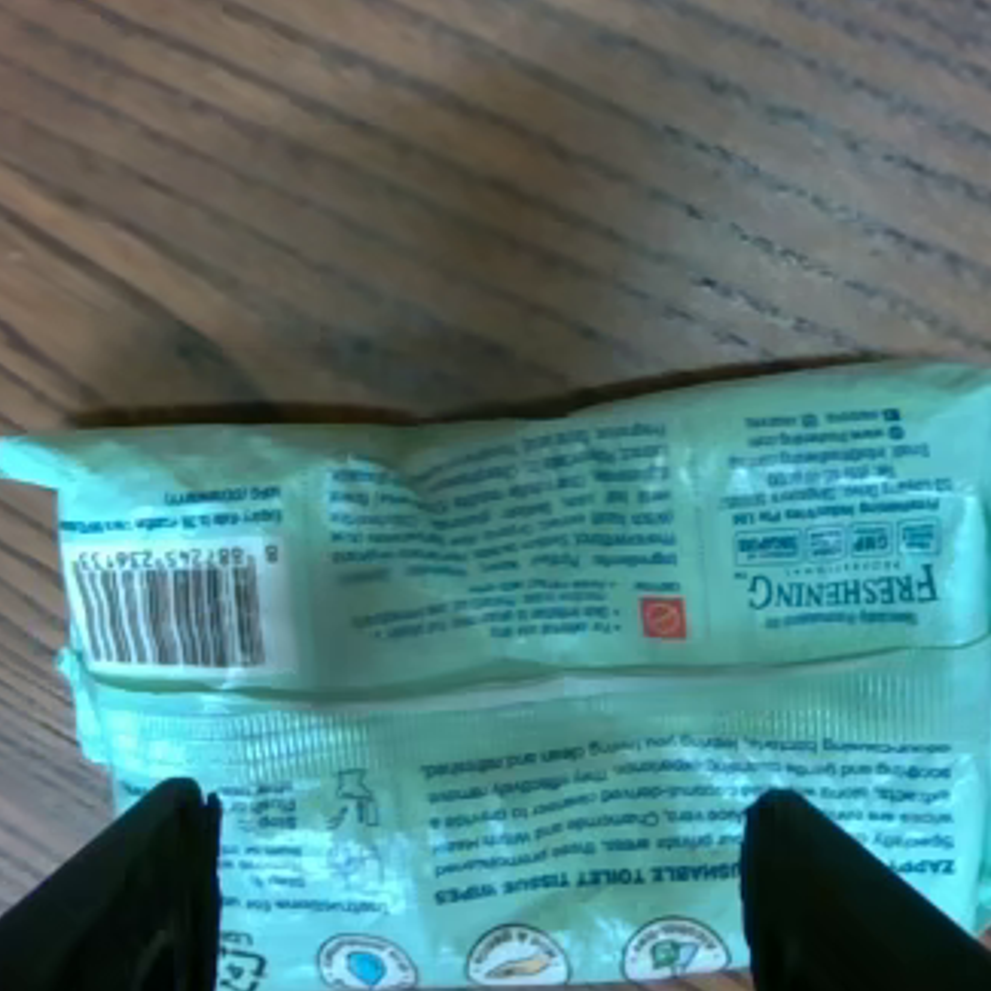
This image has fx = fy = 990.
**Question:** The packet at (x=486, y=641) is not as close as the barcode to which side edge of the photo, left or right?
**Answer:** left

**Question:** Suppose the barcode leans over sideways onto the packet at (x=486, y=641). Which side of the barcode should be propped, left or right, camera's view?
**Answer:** right

